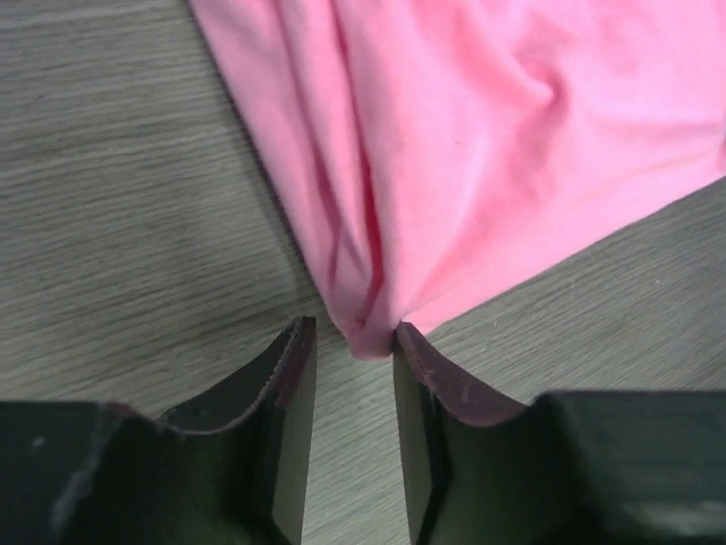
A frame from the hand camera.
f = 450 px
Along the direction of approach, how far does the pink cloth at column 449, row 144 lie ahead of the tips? roughly 3.6 centimetres
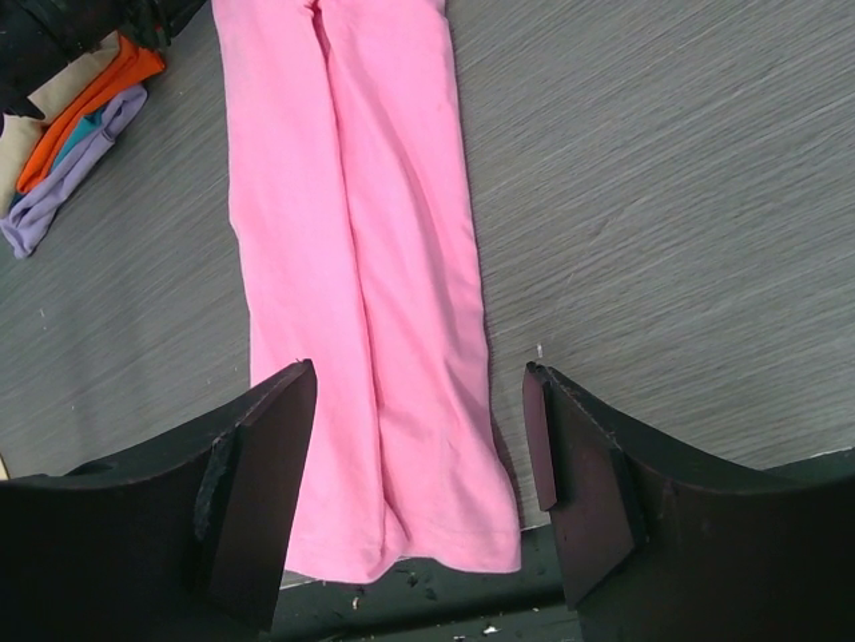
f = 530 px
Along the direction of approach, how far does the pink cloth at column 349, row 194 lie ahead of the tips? roughly 22.2 centimetres
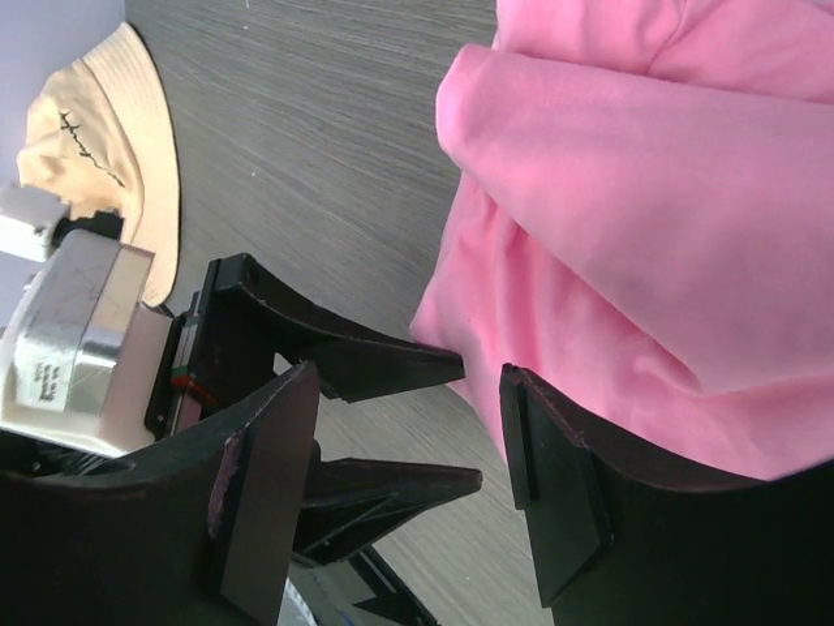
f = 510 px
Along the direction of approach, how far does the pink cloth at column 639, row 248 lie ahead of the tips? roughly 3.3 centimetres
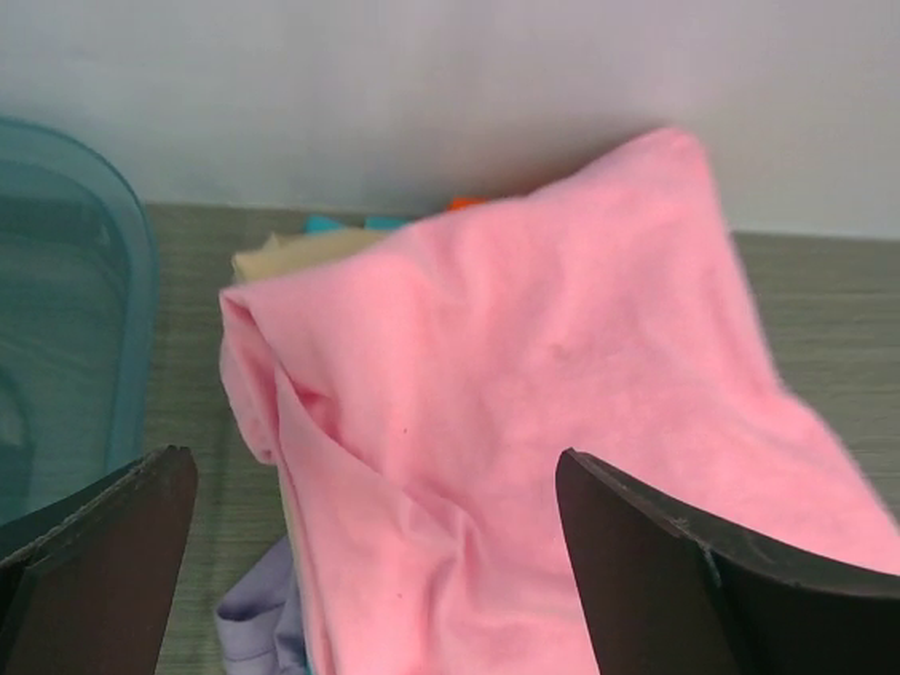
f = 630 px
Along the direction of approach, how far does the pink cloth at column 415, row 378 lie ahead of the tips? roughly 7.3 centimetres
